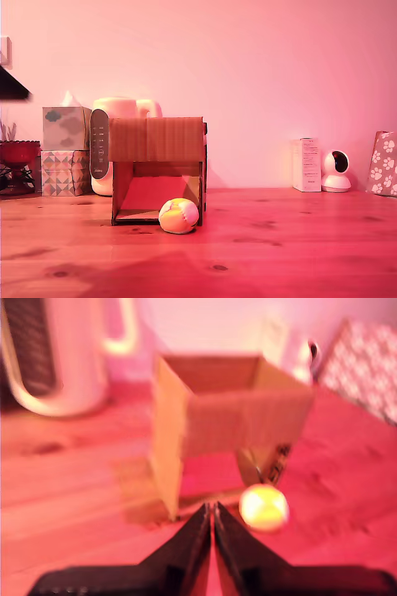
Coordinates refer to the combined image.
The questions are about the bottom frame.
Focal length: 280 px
How wide does the footbag at (265, 509) measure? Answer: Close to 0.062 m.
